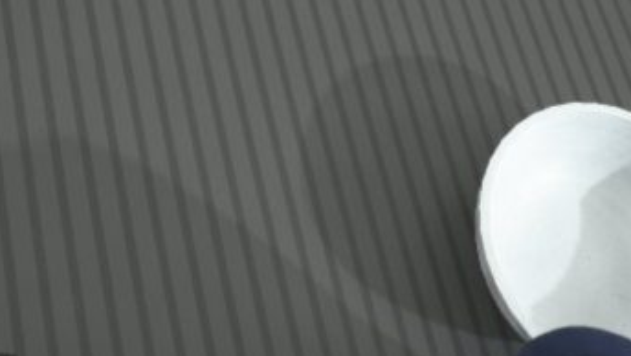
Prompt: Please report the distance between the lens and the bowl @ (613, 237). [inches]
Response: approximately 10.5 inches

Prompt: how far away is point (204, 334) from the camera in this shot
[inches]
Response: approximately 8.5 inches

Prompt: what depth is point (354, 26) at
[inches]
Response: approximately 10.8 inches

Prompt: How far back from the lens is point (10, 147)? [inches]
Response: approximately 8.8 inches

Prompt: please estimate depth for point (380, 92)
[inches]
Response: approximately 10.5 inches

